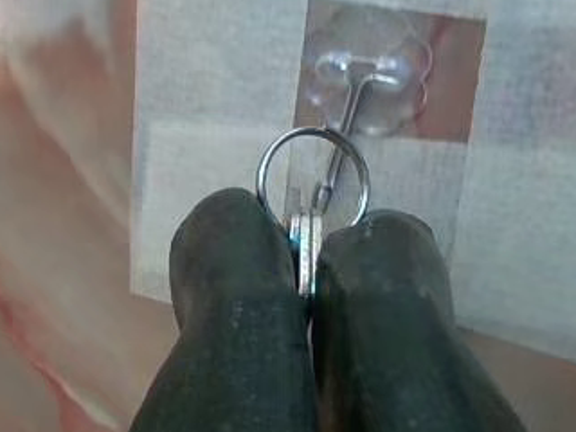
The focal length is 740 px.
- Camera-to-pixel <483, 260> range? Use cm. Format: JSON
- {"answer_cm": 12.7}
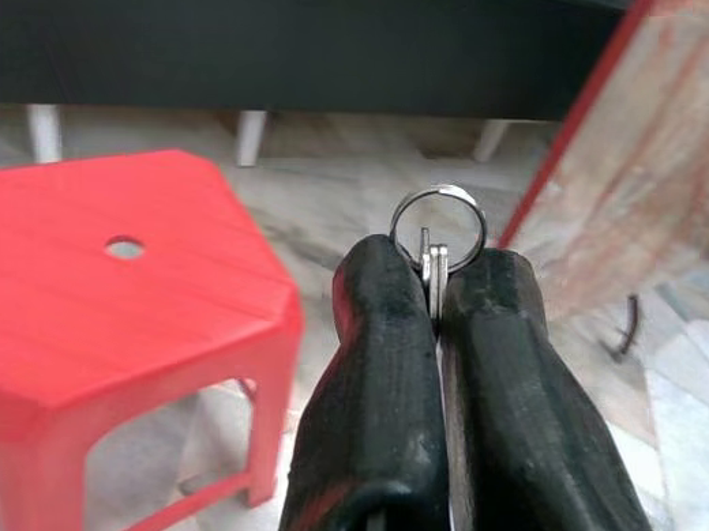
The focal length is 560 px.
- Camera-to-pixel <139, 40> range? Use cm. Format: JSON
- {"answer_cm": 92.1}
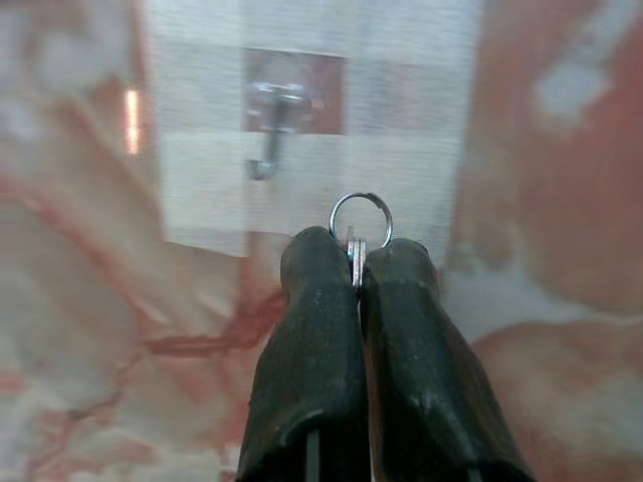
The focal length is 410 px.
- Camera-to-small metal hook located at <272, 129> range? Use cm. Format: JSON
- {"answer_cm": 11.8}
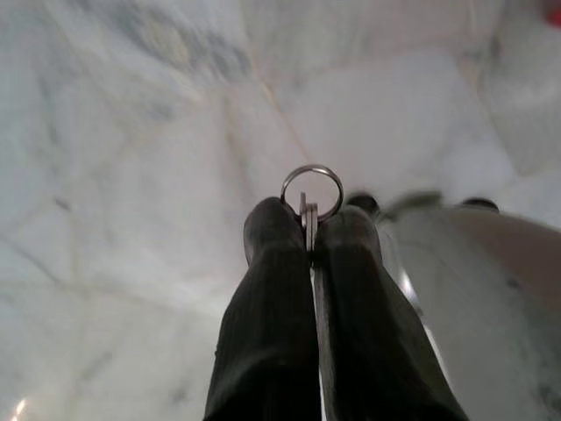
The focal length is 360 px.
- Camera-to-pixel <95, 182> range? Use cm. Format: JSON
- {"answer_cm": 65.7}
